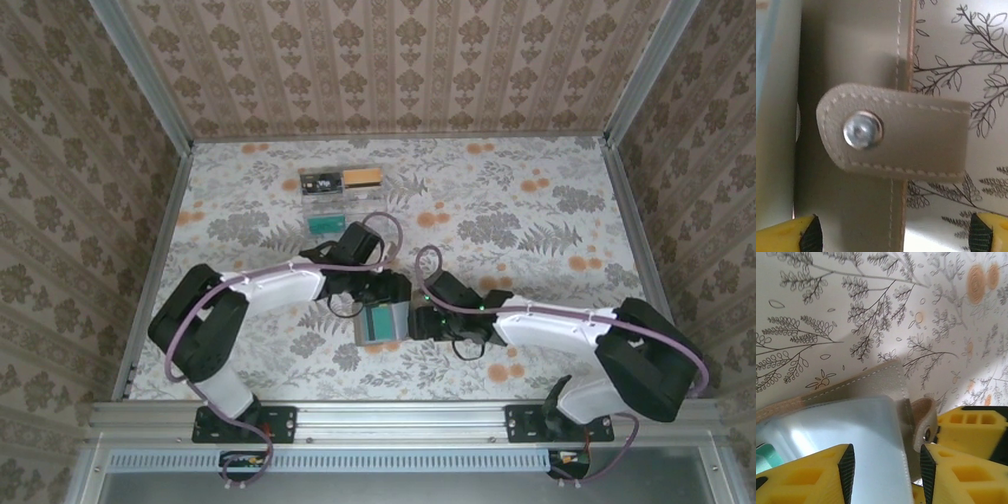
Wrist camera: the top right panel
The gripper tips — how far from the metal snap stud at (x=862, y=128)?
Approx. 43 mm.
